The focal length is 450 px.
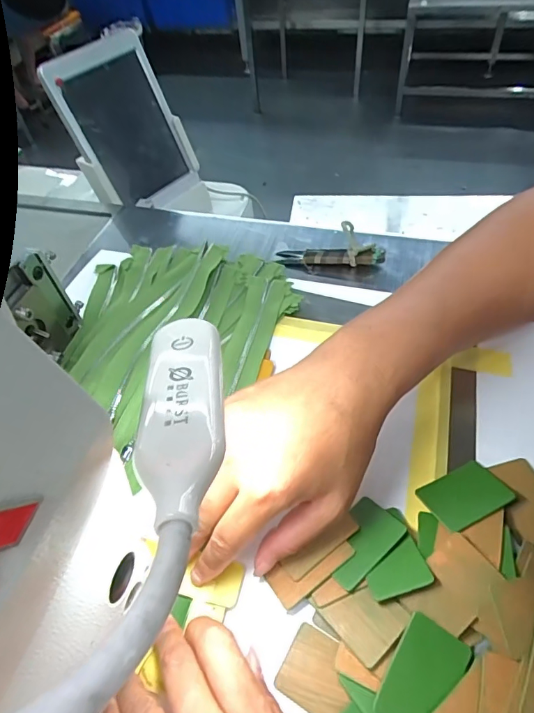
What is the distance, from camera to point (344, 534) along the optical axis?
27.4cm

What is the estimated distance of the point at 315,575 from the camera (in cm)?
26.1

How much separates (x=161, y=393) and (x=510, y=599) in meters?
0.220

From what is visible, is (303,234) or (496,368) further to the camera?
(303,234)

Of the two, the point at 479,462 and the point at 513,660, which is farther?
the point at 479,462

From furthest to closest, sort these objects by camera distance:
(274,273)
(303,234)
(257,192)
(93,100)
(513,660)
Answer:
(257,192), (93,100), (303,234), (274,273), (513,660)

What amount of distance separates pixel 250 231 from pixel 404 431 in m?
0.277

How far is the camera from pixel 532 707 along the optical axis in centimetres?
21.4

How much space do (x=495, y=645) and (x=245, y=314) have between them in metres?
0.282

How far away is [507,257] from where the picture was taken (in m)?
0.298

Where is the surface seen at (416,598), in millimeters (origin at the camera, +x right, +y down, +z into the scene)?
(82, 132, 245)

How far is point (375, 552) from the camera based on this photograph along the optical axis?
0.864 ft

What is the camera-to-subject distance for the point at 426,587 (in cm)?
24.7

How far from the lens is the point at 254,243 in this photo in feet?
1.601

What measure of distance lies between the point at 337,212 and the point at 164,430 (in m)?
0.905

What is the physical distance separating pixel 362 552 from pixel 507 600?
0.078m

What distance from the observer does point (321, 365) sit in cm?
25.4

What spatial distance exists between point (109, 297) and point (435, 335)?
0.316 m

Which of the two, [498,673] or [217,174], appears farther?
[217,174]

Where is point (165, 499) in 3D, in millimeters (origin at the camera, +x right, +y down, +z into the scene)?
(-27, 39, 121)

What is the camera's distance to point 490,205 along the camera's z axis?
2.891ft

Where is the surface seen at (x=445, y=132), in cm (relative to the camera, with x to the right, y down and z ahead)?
(90.3, -113.2, 225.7)

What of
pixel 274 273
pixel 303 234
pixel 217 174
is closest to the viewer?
pixel 274 273
